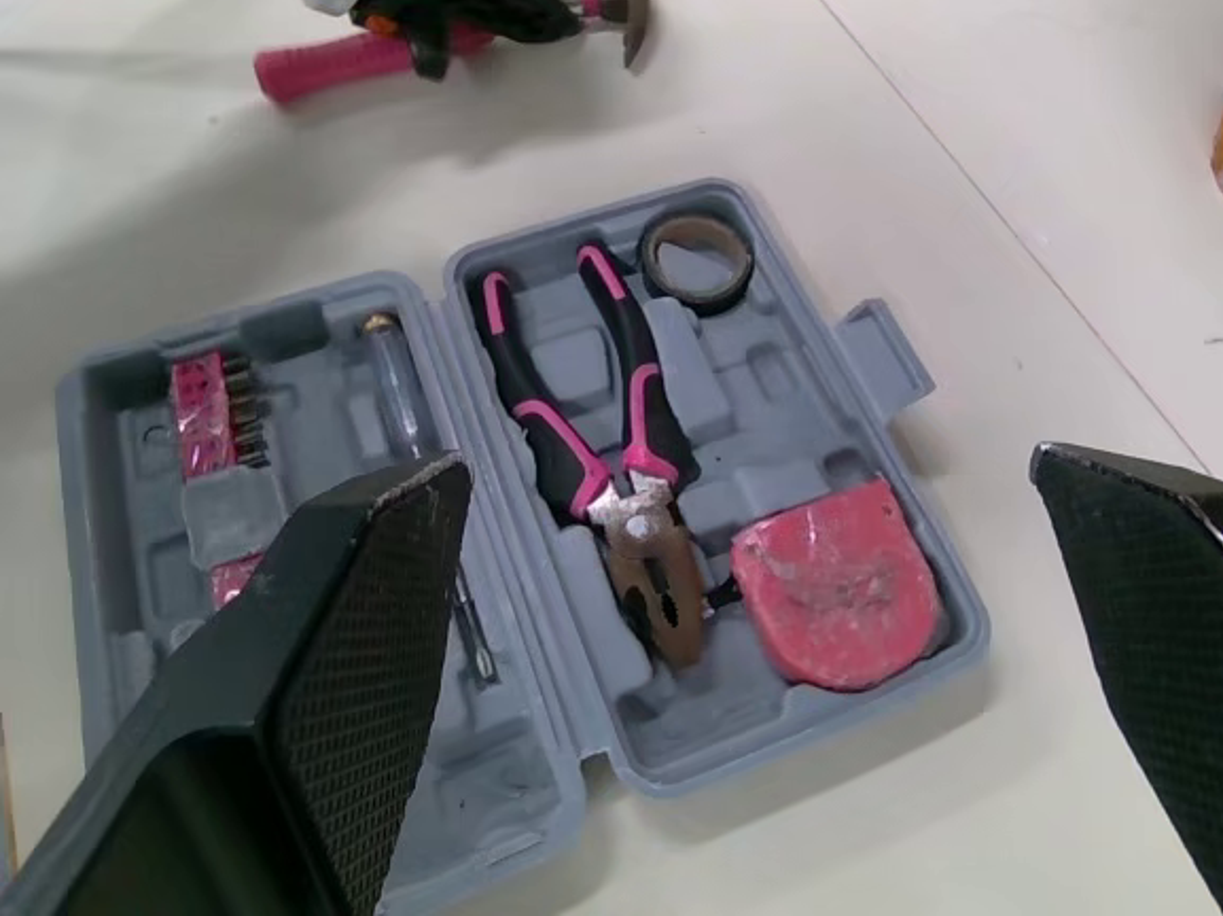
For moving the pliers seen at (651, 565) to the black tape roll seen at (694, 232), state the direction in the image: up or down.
up

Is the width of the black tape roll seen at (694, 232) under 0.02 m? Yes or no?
No

